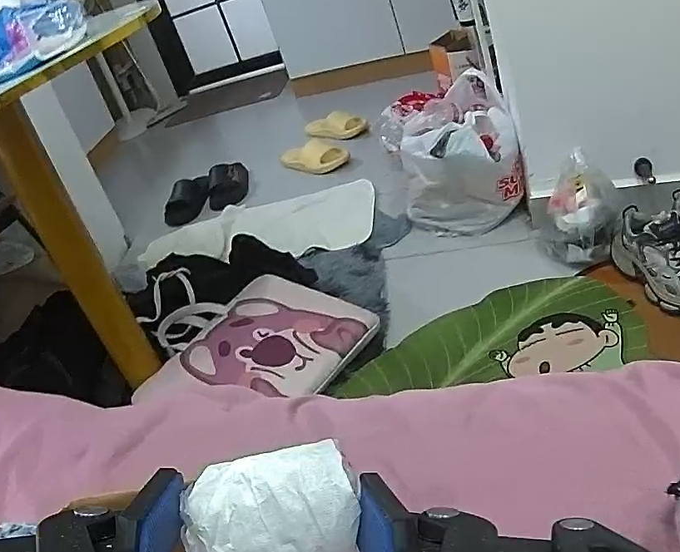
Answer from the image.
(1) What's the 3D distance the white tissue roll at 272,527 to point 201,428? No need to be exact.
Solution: Roughly 31 centimeters
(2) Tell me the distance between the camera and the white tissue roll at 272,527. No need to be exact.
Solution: Roughly 12 centimeters
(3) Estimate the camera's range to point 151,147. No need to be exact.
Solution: Roughly 250 centimeters
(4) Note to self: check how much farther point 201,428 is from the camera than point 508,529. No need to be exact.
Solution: Roughly 11 centimeters
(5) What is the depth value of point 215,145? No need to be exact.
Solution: Roughly 226 centimeters
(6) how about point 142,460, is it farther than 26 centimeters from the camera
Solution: Yes
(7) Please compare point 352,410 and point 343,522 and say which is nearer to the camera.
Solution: Point 343,522
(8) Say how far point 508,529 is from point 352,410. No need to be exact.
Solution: Roughly 14 centimeters
